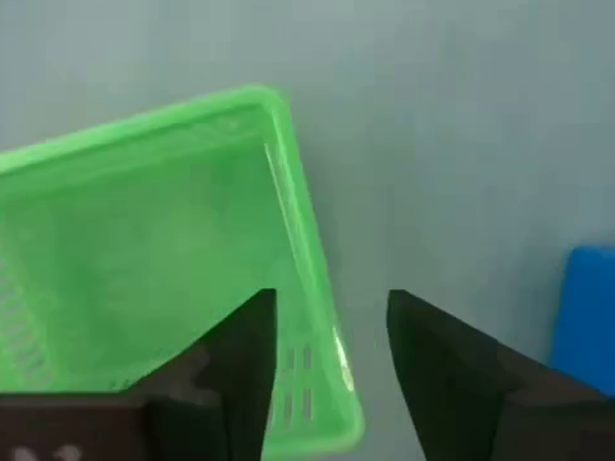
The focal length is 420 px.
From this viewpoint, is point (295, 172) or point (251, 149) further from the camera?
point (251, 149)

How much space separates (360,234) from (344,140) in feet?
0.135

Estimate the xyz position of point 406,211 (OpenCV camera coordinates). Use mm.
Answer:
(42, -8, 178)

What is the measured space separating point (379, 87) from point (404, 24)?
0.95 inches

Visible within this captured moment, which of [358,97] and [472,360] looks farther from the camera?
[358,97]

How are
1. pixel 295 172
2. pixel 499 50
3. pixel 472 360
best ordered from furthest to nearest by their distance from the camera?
pixel 499 50
pixel 295 172
pixel 472 360

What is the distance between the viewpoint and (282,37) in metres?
0.161

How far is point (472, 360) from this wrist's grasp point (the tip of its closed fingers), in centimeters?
4.6

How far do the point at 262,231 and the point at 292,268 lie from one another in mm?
21

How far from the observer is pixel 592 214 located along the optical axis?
17.6 centimetres

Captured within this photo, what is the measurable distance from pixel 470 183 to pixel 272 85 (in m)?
0.091

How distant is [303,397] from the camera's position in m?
0.164

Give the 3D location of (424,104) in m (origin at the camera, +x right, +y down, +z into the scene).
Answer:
(0.046, -0.050, 0.166)

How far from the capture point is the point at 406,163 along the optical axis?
173 millimetres

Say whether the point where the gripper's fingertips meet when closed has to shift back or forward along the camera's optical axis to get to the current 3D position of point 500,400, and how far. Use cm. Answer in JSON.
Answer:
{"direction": "back", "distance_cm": 5.1}

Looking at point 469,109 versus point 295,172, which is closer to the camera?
point 295,172

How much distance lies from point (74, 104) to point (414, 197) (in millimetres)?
147

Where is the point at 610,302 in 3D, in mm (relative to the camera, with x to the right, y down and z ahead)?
(109, 26, 150)

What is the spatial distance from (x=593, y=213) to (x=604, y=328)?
49 mm

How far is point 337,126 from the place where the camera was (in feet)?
0.556

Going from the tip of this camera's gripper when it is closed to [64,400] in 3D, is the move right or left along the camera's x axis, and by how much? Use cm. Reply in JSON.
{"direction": "left", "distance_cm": 2.8}

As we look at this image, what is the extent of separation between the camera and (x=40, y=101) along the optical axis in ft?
0.555

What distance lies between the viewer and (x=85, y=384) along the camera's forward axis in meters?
0.194

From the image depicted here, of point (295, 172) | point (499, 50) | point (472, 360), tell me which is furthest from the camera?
point (499, 50)

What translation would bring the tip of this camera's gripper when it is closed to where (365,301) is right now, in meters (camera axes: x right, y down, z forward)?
(0.019, 0.012, 0.079)

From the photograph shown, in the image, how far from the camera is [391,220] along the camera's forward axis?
17.9 cm

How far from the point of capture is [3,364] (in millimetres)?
170
